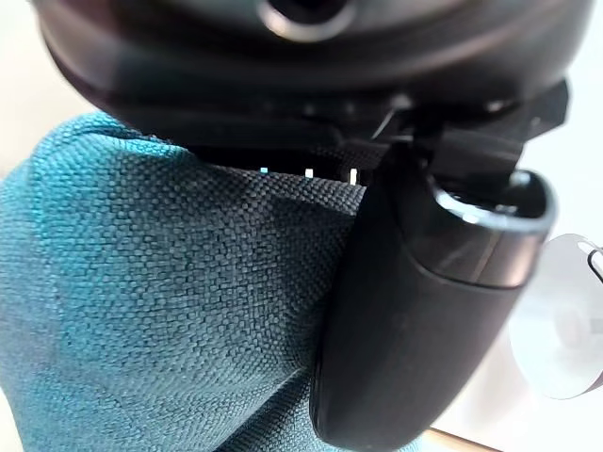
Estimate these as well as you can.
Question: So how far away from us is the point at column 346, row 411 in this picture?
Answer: 6.8 cm

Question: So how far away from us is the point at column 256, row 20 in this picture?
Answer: 3.7 cm

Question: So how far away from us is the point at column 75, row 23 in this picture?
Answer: 3.9 cm

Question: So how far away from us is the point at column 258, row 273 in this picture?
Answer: 6.2 cm

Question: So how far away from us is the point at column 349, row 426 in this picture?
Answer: 6.9 cm

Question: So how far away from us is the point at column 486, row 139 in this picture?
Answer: 5.1 cm

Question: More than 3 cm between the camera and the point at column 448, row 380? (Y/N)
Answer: Y

